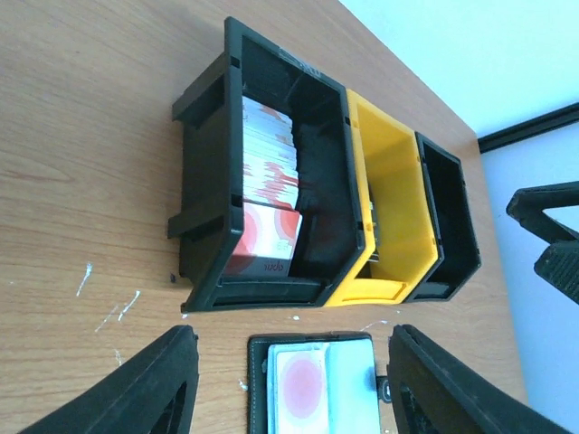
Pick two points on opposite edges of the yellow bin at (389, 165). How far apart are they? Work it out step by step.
Physical span ≈ 18.1 cm
Opposite edges: (380, 303), (397, 121)
Span in pixels = √((397 - 380)² + (303 - 121)²) = 183 px
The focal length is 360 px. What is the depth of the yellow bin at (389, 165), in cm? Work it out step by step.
Distance = focal length × physical span / span in pixels = 360 × 18.1 / 183 = 35.6 cm
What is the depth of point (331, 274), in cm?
27.2
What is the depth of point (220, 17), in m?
0.33
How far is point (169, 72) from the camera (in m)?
0.28
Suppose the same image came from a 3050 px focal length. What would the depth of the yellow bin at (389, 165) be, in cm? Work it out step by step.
Distance = focal length × physical span / span in pixels = 3050 × 18.1 / 183 = 301.7 cm
